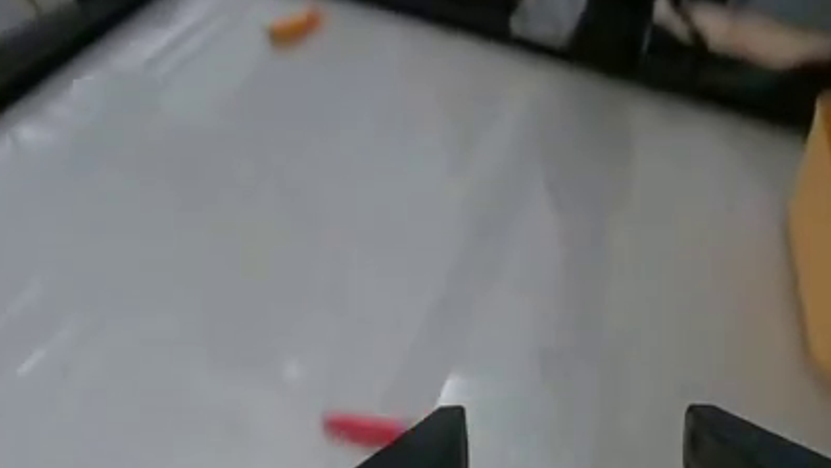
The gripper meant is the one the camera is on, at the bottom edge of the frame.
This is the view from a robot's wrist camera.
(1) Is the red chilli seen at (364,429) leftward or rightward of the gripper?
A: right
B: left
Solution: B
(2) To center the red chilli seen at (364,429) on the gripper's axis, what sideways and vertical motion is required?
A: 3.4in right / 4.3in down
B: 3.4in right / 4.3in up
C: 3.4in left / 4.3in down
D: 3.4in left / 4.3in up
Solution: C
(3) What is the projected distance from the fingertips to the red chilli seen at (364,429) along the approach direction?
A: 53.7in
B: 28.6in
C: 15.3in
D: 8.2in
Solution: D
